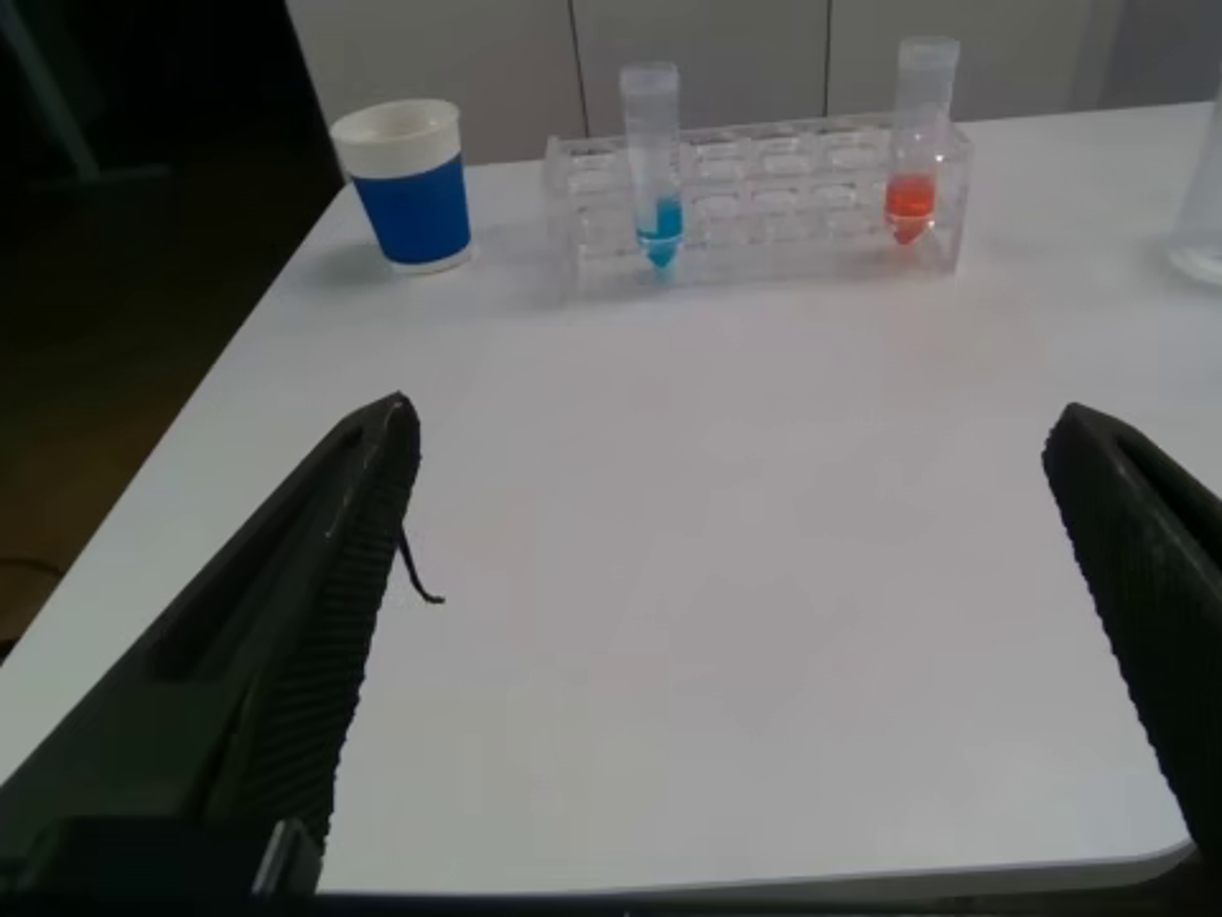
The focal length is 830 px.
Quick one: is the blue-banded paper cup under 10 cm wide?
Yes.

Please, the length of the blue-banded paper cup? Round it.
About 11 cm.

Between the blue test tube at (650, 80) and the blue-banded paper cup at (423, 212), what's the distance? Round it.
About 17 cm.

